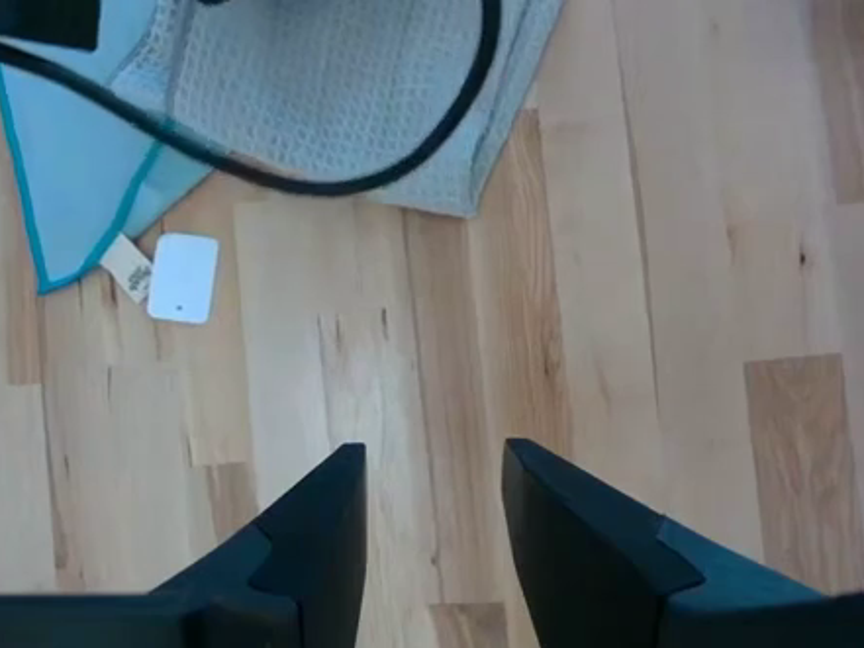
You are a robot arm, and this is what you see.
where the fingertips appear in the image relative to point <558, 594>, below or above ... above
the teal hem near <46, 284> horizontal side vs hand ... left
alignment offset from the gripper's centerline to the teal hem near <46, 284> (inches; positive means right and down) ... [-8.2, 1.3]
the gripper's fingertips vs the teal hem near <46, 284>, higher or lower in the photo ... lower
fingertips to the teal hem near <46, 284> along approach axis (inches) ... 10.9
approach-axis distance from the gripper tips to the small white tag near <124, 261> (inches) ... 10.7
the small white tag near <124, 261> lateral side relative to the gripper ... left
